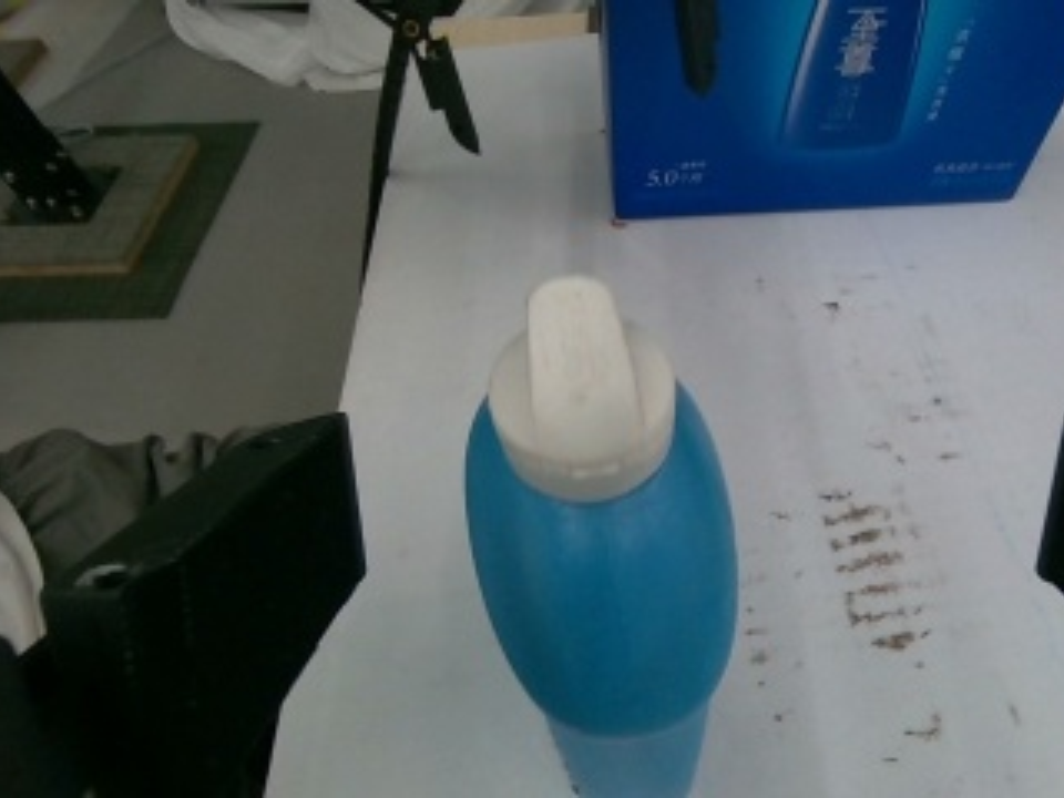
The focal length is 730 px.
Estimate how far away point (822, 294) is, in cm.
39.5
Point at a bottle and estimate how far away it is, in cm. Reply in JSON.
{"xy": [603, 563], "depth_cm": 12.6}
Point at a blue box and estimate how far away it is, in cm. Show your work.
Location: (842, 101)
Opposite edges: (606, 109), (1059, 109)
Size in the image = 1059 − 606 = 453 px
Real size ≈ 24.3 cm
Distance from the camera = focal length × real size ÷ size in the image = 730 × 24.3 ÷ 453 = 39.2 cm
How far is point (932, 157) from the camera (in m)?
0.408
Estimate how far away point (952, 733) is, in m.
0.262
